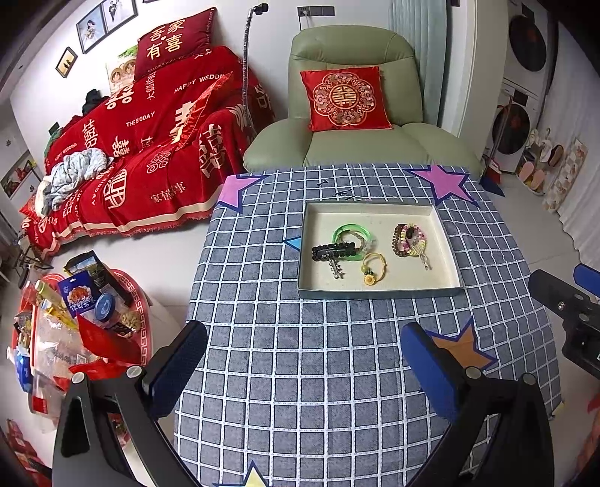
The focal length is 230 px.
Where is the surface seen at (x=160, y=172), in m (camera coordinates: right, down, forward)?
(-0.749, -0.444, 0.996)

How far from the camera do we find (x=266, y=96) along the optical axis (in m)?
1.297

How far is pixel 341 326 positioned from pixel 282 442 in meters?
0.209

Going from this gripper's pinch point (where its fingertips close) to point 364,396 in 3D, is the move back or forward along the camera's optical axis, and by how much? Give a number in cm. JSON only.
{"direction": "forward", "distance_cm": 15.7}

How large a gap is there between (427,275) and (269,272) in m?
0.300

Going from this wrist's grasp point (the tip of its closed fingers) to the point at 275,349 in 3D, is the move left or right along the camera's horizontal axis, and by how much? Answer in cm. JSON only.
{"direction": "left", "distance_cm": 4.4}

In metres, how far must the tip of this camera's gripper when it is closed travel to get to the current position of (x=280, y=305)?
0.267

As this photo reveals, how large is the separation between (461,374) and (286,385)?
30.1 cm

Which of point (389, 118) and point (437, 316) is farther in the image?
point (389, 118)

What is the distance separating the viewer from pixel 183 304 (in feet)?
3.421

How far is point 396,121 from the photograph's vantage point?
1.048 meters

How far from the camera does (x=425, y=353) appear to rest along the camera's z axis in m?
0.082

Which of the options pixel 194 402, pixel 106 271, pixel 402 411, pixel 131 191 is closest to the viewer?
pixel 402 411

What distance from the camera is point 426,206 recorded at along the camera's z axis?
457mm

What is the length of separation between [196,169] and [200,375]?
975 mm

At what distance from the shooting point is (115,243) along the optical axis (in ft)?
4.474

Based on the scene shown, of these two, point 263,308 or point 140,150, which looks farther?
point 140,150

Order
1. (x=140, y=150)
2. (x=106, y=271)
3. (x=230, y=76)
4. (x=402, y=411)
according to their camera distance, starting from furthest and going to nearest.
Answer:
(x=140, y=150), (x=230, y=76), (x=106, y=271), (x=402, y=411)

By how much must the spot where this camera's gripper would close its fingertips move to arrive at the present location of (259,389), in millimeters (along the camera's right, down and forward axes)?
(-66, 170, 178)

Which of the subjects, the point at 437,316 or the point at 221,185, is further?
the point at 221,185

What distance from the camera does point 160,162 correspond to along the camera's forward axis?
1.000m

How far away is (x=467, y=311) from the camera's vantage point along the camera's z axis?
0.338m

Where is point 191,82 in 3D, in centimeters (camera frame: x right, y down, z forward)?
(-73.6, -114.4, 107.3)

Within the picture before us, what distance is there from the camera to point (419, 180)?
55.5 centimetres

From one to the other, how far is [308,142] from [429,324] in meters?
0.887

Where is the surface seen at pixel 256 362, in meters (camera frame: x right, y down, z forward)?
(-0.073, 0.168, 0.335)

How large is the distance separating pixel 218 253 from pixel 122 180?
1136 mm
